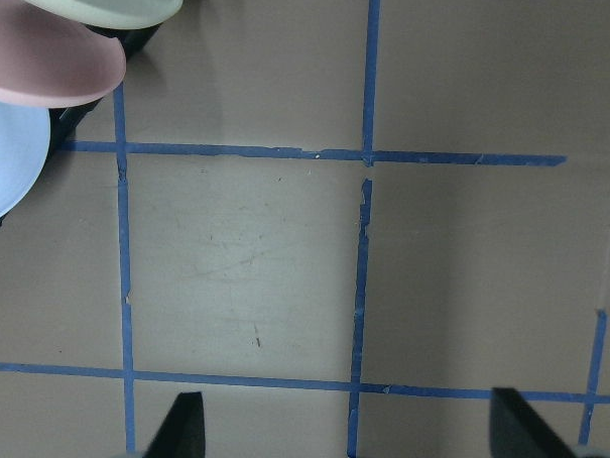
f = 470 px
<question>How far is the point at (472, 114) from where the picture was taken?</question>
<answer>The point at (472, 114) has a depth from the camera of 0.436 meters.</answer>
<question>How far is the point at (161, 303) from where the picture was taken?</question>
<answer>The point at (161, 303) has a depth from the camera of 0.484 meters.</answer>
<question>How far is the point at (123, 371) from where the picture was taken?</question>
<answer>The point at (123, 371) has a depth from the camera of 0.500 meters.</answer>
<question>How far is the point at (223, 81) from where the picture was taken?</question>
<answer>The point at (223, 81) has a depth from the camera of 0.443 meters.</answer>
